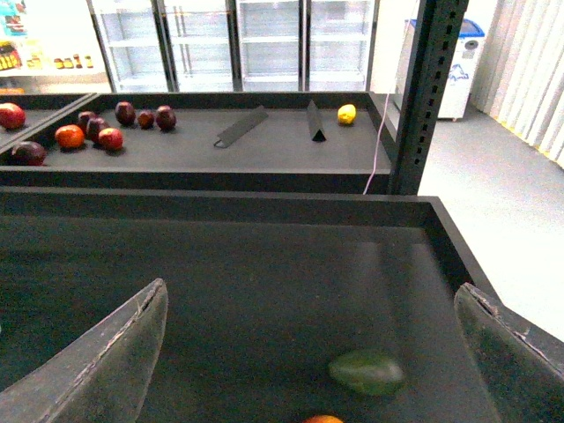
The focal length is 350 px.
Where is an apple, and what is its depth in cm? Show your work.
Pixel: (12, 115)
Endpoints: (12, 103), (12, 129)
Size in pixels = 129 - 103 = 26 px
Actual size ≈ 10.0 cm
Depth = focal length × actual size / size in pixels = 350 × 10.0 / 26 = 134.6 cm
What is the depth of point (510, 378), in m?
0.079
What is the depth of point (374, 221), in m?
0.797
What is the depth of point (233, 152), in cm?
112.6
